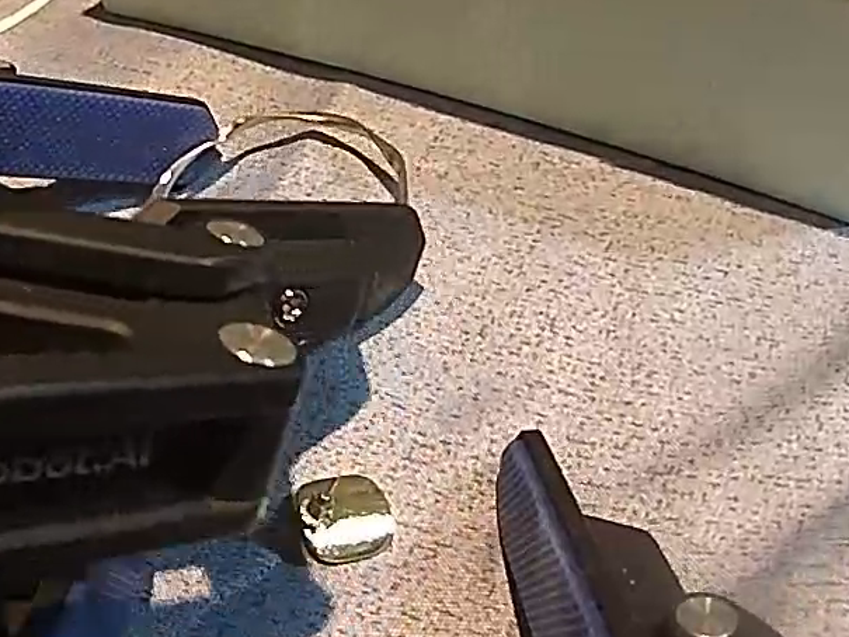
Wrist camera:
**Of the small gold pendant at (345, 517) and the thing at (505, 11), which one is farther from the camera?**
the thing at (505, 11)

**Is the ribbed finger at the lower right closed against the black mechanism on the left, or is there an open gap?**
There is an open gap

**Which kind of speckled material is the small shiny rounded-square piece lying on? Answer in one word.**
Fabric

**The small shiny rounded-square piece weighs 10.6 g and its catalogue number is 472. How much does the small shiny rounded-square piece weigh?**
The small shiny rounded-square piece weighs 10.6 g.

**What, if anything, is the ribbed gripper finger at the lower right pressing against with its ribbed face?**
Its ribbed face is not pressing against anything.

